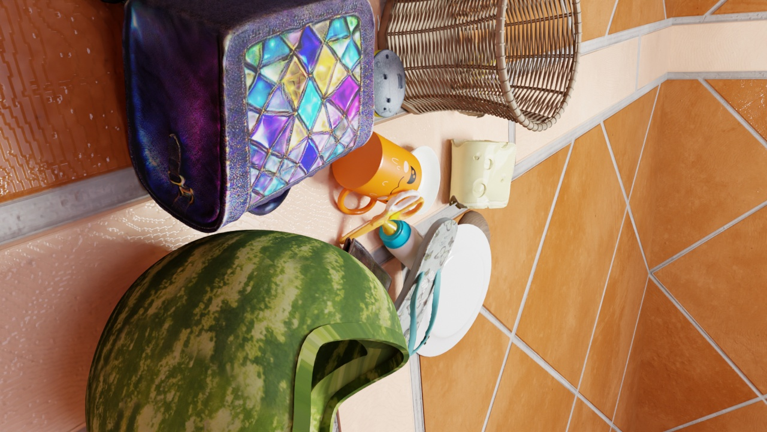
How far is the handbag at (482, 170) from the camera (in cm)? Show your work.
Edges: (482, 140), (482, 208)
Real span parallel to the image plane ≈ 11.6 cm
Span in pixels = 208 - 140 = 68 px
Focal length ≈ 550 px
Depth = focal length × real span / span in pixels = 550 × 11.6 / 68 = 93.8 cm
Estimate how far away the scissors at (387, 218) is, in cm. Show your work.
Edges: (343, 243), (411, 190)
Real span parallel to the image plane ≈ 11.4 cm
Span in pixels = √((411 - 343)² + (243 - 190)²) = 86 px
Depth = focal length × real span / span in pixels = 550 × 11.4 / 86 = 72.9 cm
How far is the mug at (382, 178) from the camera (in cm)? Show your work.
Edges: (336, 203), (420, 165)
Real span parallel to the image plane ≈ 11.9 cm
Span in pixels = √((420 - 336)² + (203 - 165)²) = 92 px
Depth = focal length × real span / span in pixels = 550 × 11.9 / 92 = 71.1 cm
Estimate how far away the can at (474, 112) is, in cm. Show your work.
Edges: (496, 74), (458, 112)
Real span parallel to the image plane ≈ 8.7 cm
Span in pixels = √((496 - 458)² + (112 - 74)²) = 54 px
Depth = focal length × real span / span in pixels = 550 × 8.7 / 54 = 88.6 cm
